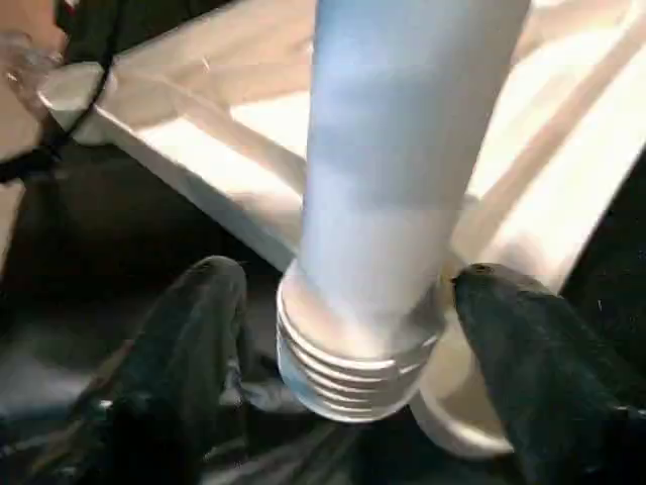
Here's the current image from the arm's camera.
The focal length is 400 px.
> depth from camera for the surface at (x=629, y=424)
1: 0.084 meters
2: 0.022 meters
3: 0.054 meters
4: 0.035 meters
3
